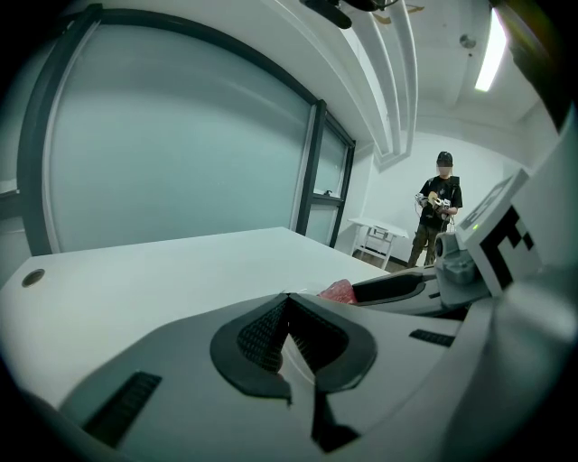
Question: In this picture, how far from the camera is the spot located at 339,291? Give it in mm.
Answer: Approximately 136 mm.

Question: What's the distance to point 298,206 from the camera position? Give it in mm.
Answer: Approximately 1220 mm.

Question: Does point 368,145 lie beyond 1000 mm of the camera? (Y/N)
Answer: Y.

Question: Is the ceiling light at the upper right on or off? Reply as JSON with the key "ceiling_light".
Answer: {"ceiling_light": "on"}

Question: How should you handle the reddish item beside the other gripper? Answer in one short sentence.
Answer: Grip it gently, since it may be soft, and avoid squeezing it hard.

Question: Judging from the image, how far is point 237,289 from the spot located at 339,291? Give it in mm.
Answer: Approximately 176 mm.

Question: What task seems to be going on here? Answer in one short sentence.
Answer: You seem to be handling a small reddish item over a white table using two grippers, though the exact goal isn't clear.

